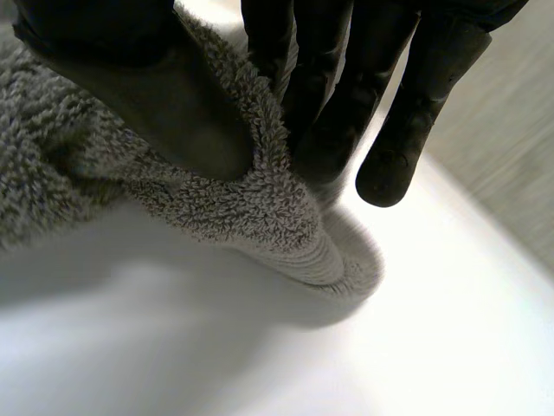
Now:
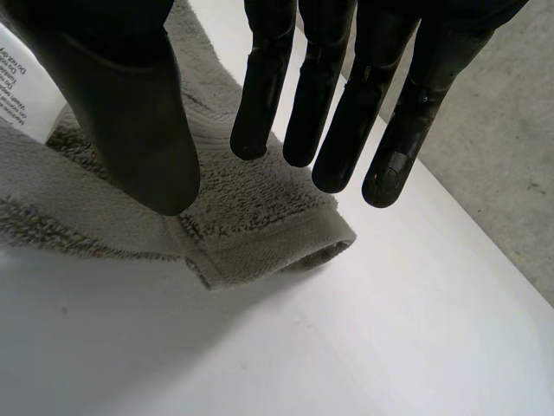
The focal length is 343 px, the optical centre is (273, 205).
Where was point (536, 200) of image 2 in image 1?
out of view
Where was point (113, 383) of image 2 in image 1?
out of view
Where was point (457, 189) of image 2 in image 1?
out of view
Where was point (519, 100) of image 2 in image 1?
out of view
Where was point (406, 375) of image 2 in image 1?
out of view
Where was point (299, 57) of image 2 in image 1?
[438, 200]
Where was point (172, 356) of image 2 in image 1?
out of view
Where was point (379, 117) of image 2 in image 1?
[530, 260]
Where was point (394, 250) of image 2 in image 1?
out of view
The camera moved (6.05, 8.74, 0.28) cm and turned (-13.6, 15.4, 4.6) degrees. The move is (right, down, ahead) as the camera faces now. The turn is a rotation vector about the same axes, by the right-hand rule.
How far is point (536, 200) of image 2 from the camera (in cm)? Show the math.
Same point in image 1: out of view, so can't triangulate
Depth ≈ 56.3 cm
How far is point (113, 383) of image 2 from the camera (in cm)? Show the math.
Same point in image 1: out of view, so can't triangulate
Depth ≈ 11.0 cm
